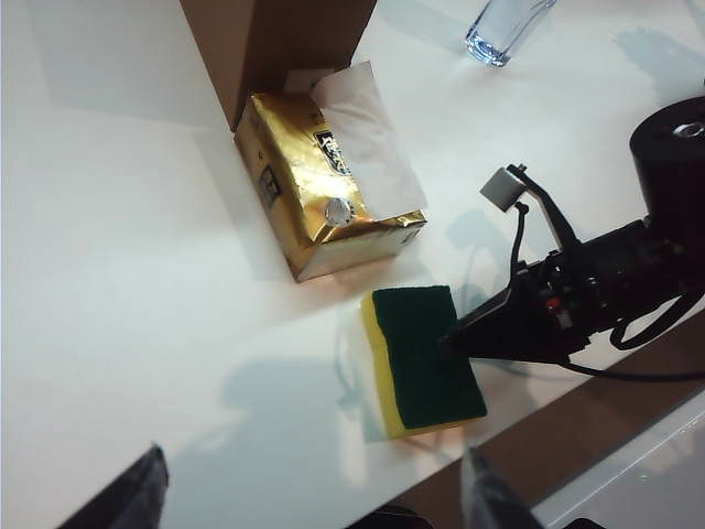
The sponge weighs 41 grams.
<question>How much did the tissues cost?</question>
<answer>Can't tell from the photo.</answer>
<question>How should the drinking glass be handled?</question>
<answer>Grip it gently and keep it steady, as it could break if dropped or squeezed too hard.</answer>
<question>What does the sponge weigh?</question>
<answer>The sponge weighs 41 grams.</answer>
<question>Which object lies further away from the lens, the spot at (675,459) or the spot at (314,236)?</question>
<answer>the spot at (675,459)</answer>
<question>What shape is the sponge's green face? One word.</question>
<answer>Rectangular</answer>
